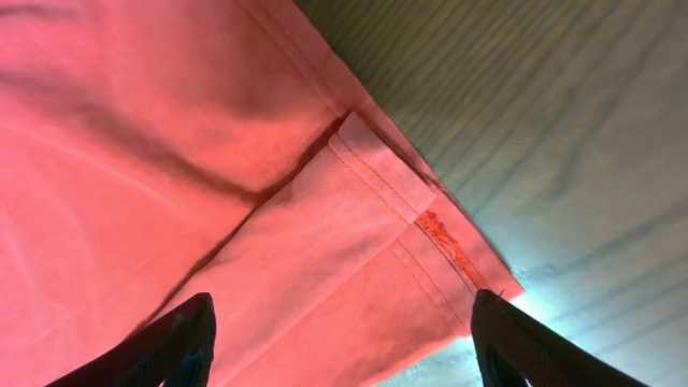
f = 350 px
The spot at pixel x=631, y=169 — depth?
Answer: 16.1 centimetres
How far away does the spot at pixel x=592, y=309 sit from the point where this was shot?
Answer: 17.8 centimetres
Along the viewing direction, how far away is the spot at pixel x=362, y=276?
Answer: 18.7 centimetres
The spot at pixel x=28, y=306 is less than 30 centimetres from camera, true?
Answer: yes
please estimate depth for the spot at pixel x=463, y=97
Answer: 16.1 centimetres
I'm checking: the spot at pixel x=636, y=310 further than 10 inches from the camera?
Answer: no
